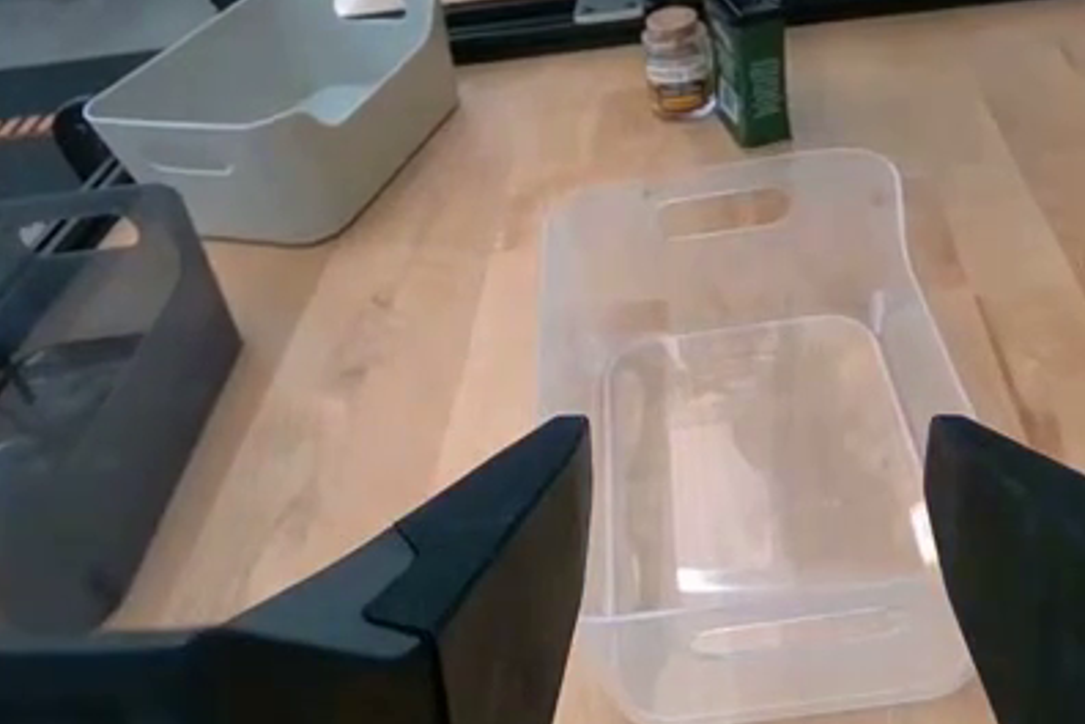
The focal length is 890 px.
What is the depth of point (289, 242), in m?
0.499
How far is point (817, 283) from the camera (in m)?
0.398
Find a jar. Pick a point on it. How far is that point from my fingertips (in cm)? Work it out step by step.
Where the fingertips would meet: at (758, 469), depth ≈ 11.0 cm
Jar: at (678, 45), depth ≈ 52.7 cm
Ahead = object depth − fingertip depth = 52.7 − 11.0 = 41.7 cm
Right of the fingertips ≈ -0.9 cm
Down from the fingertips ≈ -17.8 cm
Distance = √(ahead² + right² + down²) = √(41.7² + (-0.9)² + (-17.8)²) = 45.3 cm
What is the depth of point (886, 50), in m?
0.589
